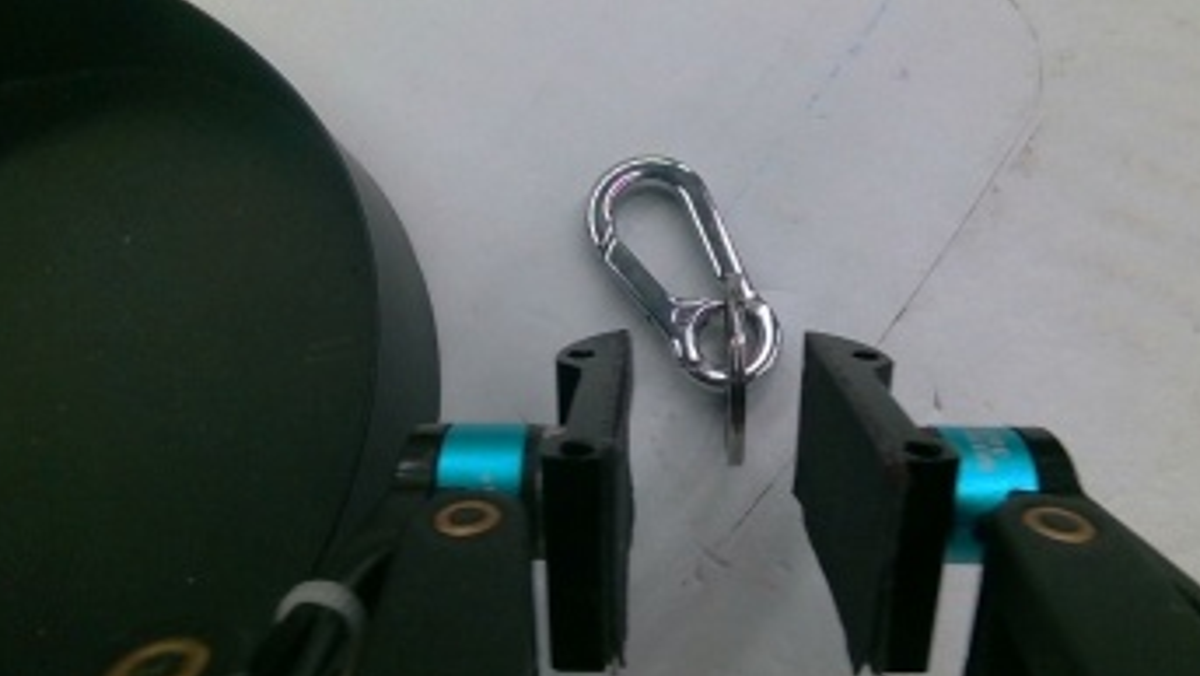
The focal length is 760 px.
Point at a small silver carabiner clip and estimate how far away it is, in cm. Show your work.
Location: (683, 316)
Edge pixels: (618, 166), (754, 378)
Apparent span = √((754 − 618)² + (378 − 166)²) = 252 px
Actual span ≈ 4.8 cm
Depth = focal length × actual span ÷ apparent span = 760 × 4.8 ÷ 252 = 14.5 cm
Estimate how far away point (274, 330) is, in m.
0.140
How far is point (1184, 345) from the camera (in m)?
0.131
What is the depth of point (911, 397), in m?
0.131
